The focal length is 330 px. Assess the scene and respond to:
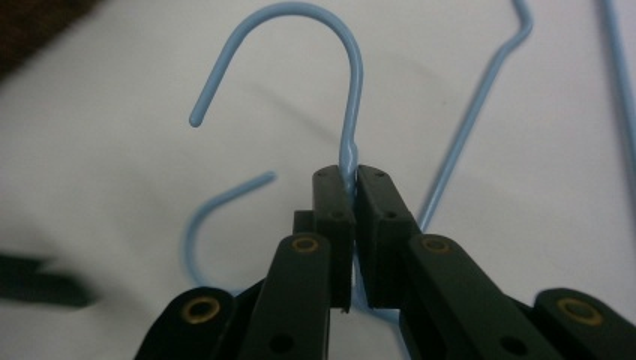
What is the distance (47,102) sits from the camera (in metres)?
0.19

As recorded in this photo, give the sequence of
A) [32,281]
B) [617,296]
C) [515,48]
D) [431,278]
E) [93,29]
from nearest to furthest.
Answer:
1. [431,278]
2. [32,281]
3. [617,296]
4. [515,48]
5. [93,29]

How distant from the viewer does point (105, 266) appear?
16.0 centimetres

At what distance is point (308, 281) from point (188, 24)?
18.8 cm

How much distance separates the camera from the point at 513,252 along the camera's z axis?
0.14 metres

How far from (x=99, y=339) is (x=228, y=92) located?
13.6cm

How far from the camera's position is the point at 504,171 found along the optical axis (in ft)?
0.49

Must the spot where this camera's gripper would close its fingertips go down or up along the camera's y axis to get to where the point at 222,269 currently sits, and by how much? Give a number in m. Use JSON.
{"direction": "down", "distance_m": 0.036}

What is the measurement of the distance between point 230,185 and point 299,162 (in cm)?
3.6

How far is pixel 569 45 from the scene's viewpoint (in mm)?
160

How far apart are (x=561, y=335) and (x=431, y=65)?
14.3 centimetres

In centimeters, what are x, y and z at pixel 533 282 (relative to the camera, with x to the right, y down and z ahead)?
(9.0, 4.3, 13.5)

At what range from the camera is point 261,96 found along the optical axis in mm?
174

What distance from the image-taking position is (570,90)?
0.15 m

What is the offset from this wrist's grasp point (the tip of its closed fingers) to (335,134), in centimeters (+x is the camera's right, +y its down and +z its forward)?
(0.0, -2.9, 5.1)

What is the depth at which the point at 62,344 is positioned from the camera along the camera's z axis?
15.3 centimetres

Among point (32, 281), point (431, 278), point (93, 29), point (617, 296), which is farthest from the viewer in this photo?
point (93, 29)

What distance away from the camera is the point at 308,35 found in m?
0.18

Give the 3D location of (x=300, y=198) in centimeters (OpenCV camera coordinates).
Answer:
(-0.8, 0.9, 15.7)

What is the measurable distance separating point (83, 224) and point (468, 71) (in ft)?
0.69

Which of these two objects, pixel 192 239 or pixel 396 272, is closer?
pixel 396 272

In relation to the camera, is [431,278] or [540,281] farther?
[540,281]

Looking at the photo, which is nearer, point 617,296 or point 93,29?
point 617,296

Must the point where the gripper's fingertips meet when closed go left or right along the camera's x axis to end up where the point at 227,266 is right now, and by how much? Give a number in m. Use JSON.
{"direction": "left", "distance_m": 0.051}

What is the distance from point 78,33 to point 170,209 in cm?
13.4

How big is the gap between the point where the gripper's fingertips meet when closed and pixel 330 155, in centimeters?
5.2

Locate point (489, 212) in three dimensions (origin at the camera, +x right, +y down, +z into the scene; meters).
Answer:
(0.077, 0.015, 0.145)
